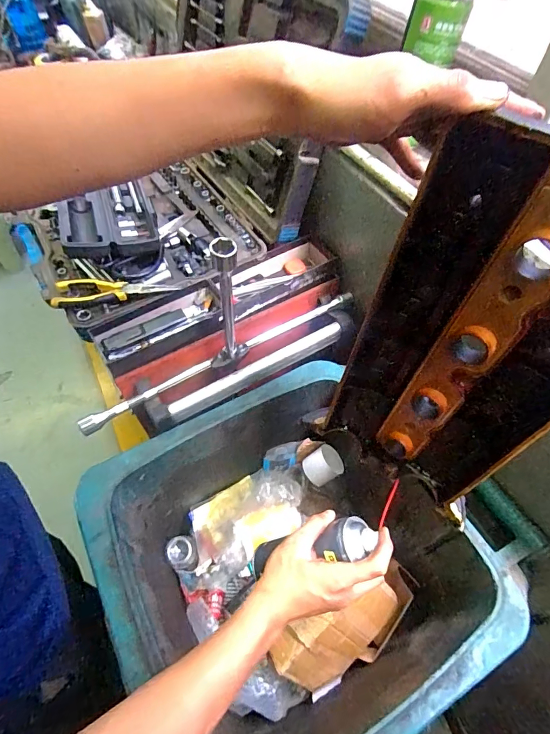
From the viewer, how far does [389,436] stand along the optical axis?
0.493 metres

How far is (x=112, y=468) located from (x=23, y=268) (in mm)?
1896

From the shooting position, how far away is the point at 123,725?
1.132ft

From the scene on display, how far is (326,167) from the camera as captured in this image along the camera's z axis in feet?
2.122

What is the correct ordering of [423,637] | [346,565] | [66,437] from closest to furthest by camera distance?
[346,565] < [423,637] < [66,437]

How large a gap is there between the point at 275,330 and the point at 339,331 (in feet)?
0.371

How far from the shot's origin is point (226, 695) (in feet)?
1.255

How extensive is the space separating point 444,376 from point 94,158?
358 millimetres

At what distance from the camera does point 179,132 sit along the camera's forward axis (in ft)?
0.960

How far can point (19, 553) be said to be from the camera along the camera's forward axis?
48.1 centimetres

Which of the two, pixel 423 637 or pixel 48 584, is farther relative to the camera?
pixel 423 637

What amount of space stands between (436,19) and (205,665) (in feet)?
2.390

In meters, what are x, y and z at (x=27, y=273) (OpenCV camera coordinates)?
(-1.256, -0.475, 2.049)

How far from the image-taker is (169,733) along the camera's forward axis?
344 millimetres

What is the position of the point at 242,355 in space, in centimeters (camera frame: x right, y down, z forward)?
(-5.4, -1.9, 66.6)

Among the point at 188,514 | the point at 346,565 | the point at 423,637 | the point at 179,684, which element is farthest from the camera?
the point at 188,514

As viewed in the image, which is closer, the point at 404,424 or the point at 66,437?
the point at 404,424

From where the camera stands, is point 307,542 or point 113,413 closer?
point 307,542

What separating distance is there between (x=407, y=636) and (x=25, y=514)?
2.032 ft

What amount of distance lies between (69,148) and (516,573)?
0.666m

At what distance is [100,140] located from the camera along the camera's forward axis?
0.939 ft

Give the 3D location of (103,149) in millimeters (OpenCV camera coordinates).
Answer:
(-124, -156, 291)

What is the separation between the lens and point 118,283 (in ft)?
2.115
